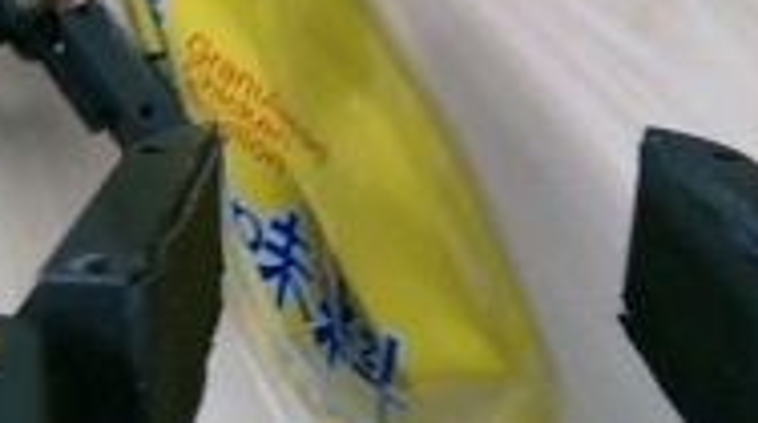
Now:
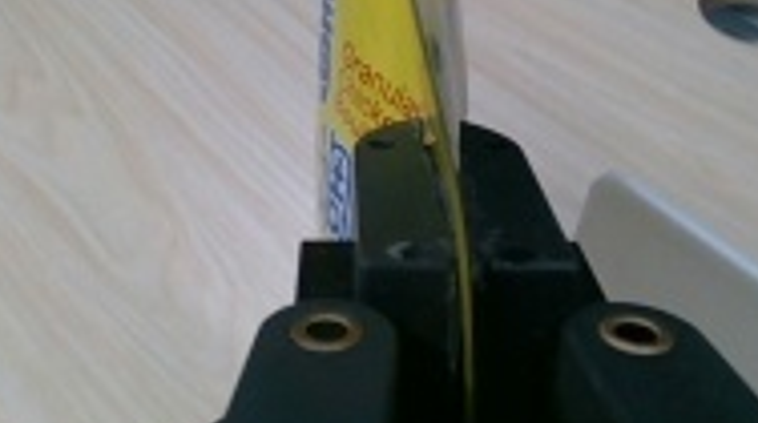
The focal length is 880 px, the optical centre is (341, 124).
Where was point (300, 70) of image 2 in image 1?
out of view
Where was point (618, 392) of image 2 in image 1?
on the gripper
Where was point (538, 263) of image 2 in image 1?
on the gripper
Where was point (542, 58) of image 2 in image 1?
out of view
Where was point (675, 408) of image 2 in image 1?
on the gripper
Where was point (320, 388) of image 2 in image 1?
on the gripper
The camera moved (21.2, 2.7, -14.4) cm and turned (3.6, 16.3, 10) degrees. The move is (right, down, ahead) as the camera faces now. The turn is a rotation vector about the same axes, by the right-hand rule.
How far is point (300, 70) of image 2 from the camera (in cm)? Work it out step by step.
Same point in image 1: out of view, so can't triangulate
Depth by eye ≈ 40.3 cm
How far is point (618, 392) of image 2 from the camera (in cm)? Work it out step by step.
Same point in image 1: it moves with the camera, so can't triangulate
Depth by eye ≈ 6.3 cm
